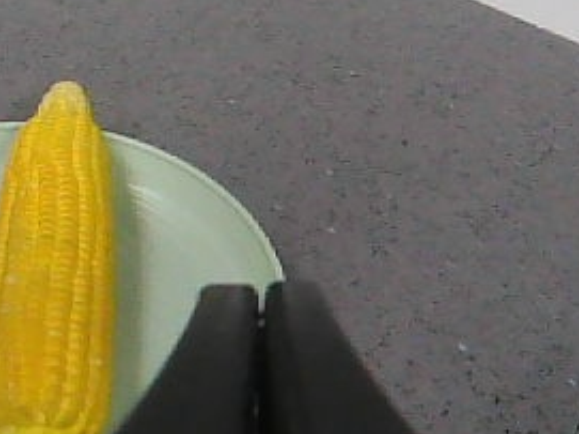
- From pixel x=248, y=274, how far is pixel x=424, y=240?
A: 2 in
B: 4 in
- B
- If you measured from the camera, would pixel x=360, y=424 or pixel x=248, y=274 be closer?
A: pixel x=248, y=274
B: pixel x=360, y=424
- B
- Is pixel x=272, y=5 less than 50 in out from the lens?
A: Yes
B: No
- A
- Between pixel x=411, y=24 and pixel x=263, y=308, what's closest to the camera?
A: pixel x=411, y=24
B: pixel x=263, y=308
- B
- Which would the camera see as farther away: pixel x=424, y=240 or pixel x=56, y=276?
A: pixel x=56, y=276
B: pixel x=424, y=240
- B
